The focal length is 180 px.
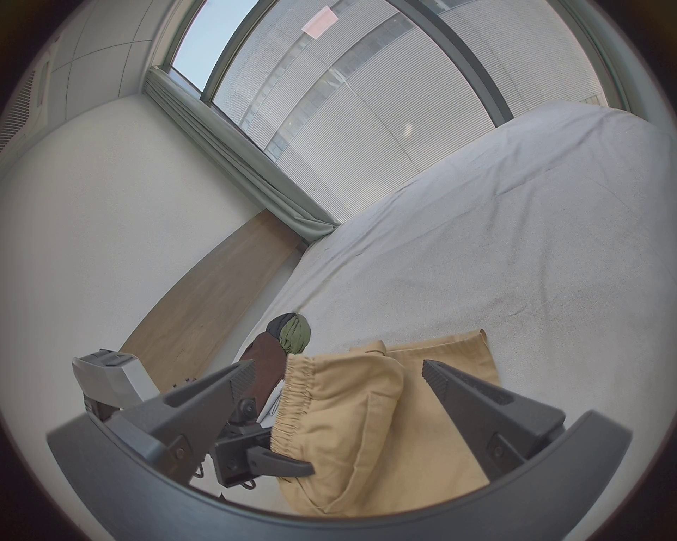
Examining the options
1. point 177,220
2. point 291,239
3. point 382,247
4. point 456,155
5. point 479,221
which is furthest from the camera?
point 291,239

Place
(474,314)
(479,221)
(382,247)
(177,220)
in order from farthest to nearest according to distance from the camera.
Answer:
1. (177,220)
2. (382,247)
3. (479,221)
4. (474,314)

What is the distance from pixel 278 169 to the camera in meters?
1.152

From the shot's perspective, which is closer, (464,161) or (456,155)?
(464,161)

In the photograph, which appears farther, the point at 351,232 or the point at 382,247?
the point at 351,232

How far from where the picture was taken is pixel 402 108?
32.41 inches

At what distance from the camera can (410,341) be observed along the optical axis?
271 mm

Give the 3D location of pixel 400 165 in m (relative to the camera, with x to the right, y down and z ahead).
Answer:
(0.408, -0.692, 1.053)

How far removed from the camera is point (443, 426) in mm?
145

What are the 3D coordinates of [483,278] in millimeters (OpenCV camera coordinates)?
(234, 11, 246)

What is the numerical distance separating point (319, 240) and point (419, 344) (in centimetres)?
119.6

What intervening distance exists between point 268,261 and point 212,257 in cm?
37.2

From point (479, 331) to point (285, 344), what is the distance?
0.488 meters

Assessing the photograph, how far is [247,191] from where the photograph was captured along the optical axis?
1.259 m

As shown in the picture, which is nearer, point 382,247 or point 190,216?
point 382,247

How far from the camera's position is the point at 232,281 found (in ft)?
3.282

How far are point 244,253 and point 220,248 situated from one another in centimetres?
15.9

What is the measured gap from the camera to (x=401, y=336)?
0.292m

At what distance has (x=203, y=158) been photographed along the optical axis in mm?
1140

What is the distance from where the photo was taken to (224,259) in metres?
1.014

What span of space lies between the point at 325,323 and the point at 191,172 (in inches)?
58.66

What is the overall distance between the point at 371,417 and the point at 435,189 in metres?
0.728

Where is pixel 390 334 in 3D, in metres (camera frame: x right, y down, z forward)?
(0.095, 0.114, 0.312)
